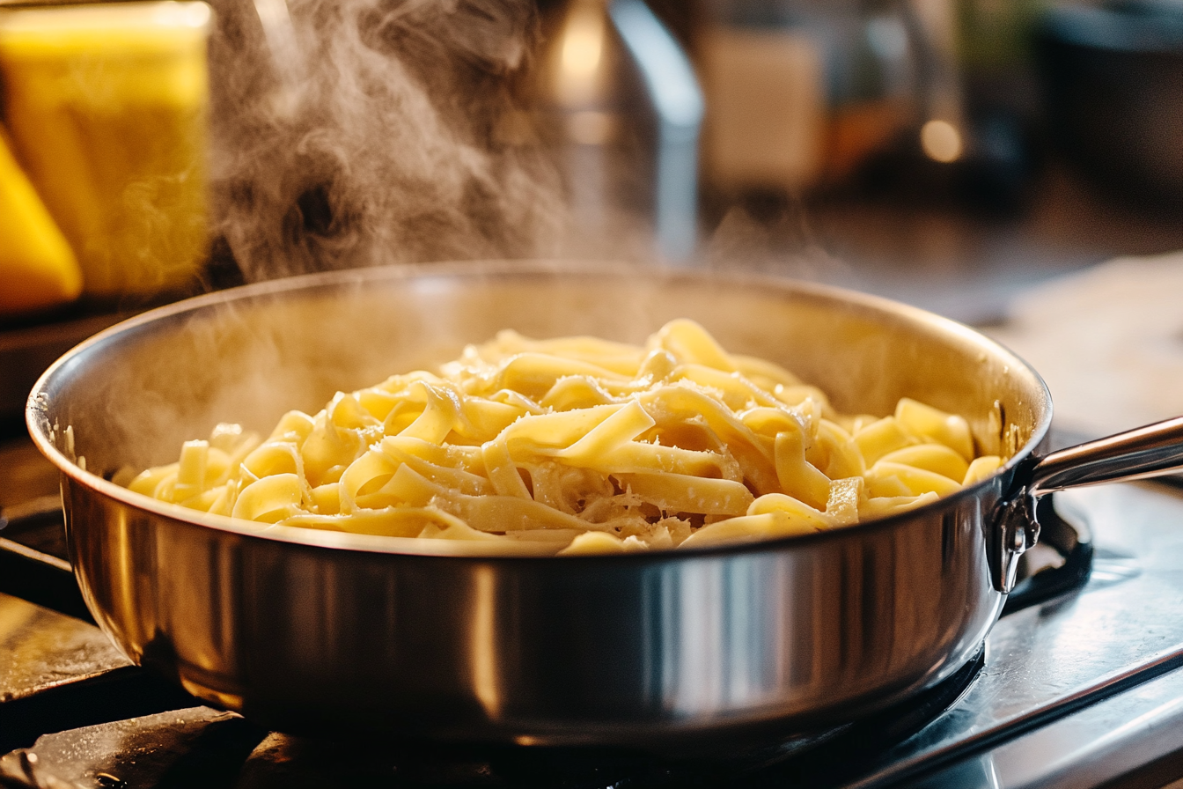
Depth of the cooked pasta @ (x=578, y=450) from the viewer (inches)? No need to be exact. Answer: around 16 inches
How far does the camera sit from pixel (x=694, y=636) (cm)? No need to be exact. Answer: around 33 centimetres
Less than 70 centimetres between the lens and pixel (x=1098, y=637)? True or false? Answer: true
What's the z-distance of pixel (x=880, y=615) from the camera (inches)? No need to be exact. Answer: around 13 inches
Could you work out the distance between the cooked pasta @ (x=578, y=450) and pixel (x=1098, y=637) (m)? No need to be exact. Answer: around 0.14 metres
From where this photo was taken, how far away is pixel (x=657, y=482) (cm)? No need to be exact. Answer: around 40 centimetres
